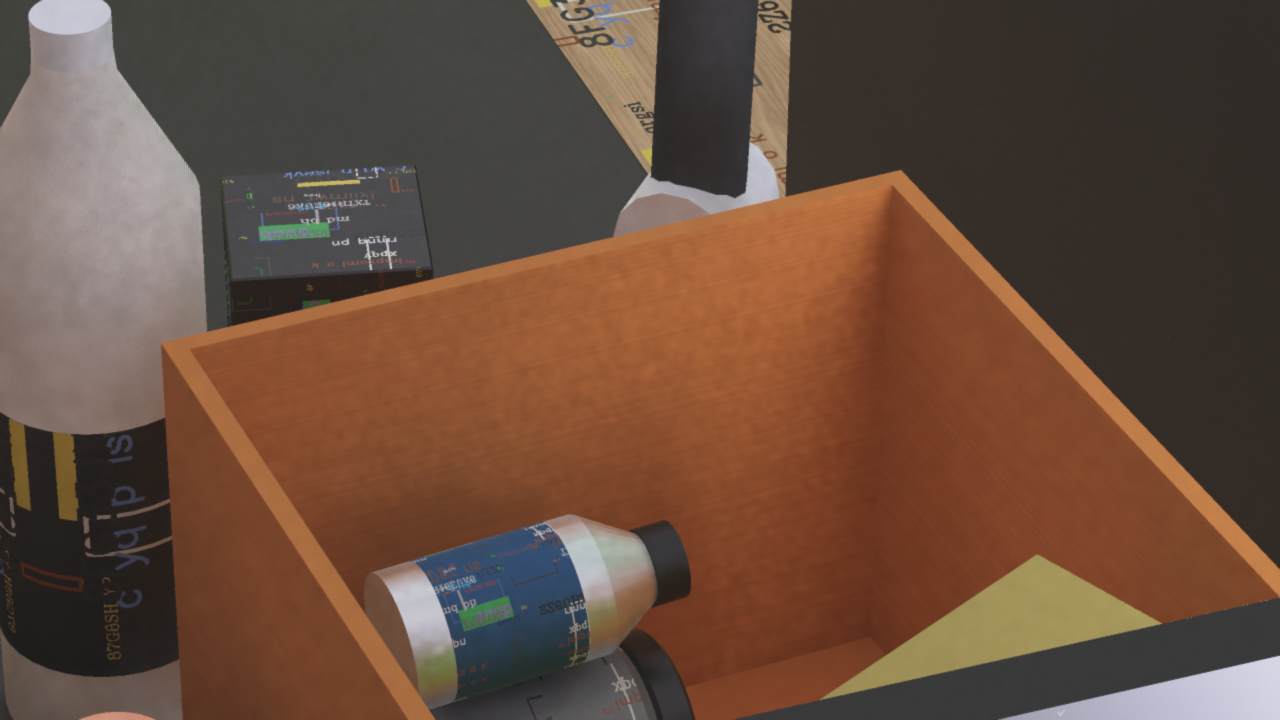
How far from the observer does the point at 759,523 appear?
71.56 inches

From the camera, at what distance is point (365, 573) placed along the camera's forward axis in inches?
68.73

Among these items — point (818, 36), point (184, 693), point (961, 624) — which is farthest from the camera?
point (818, 36)

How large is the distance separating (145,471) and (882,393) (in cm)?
29.2

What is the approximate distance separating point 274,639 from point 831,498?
0.30m

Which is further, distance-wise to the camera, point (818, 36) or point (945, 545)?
point (818, 36)

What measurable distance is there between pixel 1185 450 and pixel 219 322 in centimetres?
63.0

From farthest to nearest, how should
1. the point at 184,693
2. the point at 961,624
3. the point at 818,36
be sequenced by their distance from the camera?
the point at 818,36 → the point at 184,693 → the point at 961,624

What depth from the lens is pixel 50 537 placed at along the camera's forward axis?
1755 millimetres

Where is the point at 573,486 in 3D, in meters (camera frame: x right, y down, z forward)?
(-0.026, 0.049, 1.767)

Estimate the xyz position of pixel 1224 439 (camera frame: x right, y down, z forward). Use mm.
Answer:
(308, 42, 2421)

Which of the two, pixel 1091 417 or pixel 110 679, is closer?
pixel 1091 417

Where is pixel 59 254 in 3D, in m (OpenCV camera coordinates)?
(-0.213, -0.039, 1.681)

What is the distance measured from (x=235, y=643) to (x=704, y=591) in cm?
23.9

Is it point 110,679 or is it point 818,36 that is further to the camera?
point 818,36

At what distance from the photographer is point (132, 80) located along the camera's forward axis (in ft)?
7.38

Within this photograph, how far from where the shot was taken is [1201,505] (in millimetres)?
1582

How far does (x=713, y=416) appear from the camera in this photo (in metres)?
1.78

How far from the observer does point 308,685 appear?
5.185 feet

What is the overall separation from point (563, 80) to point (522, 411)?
54.1 cm

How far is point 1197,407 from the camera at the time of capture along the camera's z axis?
244.6 centimetres

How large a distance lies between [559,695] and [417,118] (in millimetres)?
590

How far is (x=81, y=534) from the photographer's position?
5.744 ft
